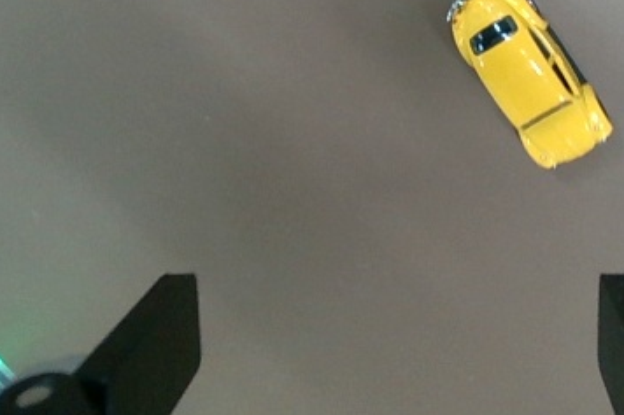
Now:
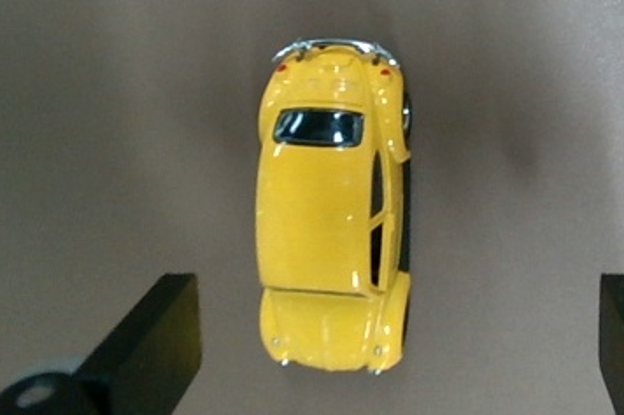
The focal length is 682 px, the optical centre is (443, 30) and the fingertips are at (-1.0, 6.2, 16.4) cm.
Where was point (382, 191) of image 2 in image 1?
[545, 46]
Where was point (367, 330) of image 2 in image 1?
[584, 120]
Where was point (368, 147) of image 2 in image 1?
[523, 29]
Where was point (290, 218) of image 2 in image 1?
[507, 87]
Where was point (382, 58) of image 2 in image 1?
out of view
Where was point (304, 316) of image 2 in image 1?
[548, 133]
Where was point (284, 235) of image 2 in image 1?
[510, 97]
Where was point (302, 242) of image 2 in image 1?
[521, 95]
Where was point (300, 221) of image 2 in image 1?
[513, 85]
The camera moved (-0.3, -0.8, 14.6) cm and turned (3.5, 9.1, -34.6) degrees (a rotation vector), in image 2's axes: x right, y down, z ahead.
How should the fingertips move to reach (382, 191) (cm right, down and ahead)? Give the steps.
Same point in image 1: (545, 46)
Lens distortion: small
Without the rotation = (545, 46) rotated by (-3.5, -9.1, 34.6) degrees = (403, 108)
Shift in y = 108 - 191 = -83 px
Pixels from centre = 108 - 30 = 78 px
Depth = (focal length · move down - pixels from centre · move ahead) / shift = (682 · (-0.8) - 78 · 14.6) / (-83) = (-545.6 - 1138.8) / (-83) = -1684.4 / (-83) = 20.3 cm
Right of the camera = (x - centre x) · depth / focal length = (382 - 443) · 20.3 / 682 = -1.8 cm
Down from the camera = (y - centre y) · depth / focal length = (191 - 30) · 20.3 / 682 = 4.8 cm
From the fingertips = (right, down, depth) - fingertips = (-1.8, 4.8, 20.3) - (-1.0, 6.2, 16.4) = (-0.8, -1.4, 3.9) cm
Between the fingers? no
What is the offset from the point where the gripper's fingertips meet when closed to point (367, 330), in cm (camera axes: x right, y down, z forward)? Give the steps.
Same point in image 1: (584, 120)
Lens distortion: small
Without the rotation = (584, 120) rotated by (-3.5, -9.1, 34.6) degrees = (393, 192)
Shift in y = 192 - 330 = -138 px
Pixels from centre = 192 - 30 = 162 px
Depth = (focal length · move down - pixels from centre · move ahead) / shift = (682 · (-0.8) - 162 · 14.6) / (-138) = (-545.6 - 2365.2) / (-138) = -2910.8 / (-138) = 21.1 cm
Right of the camera = (x - centre x) · depth / focal length = (367 - 443) · 21.1 / 682 = -2.4 cm
Down from the camera = (y - centre y) · depth / focal length = (330 - 30) · 21.1 / 682 = 9.3 cm
From the fingertips = (right, down, depth) - fingertips = (-2.4, 9.3, 21.1) - (-1.0, 6.2, 16.4) = (-1.4, 3.1, 4.7) cm
Between the fingers? no
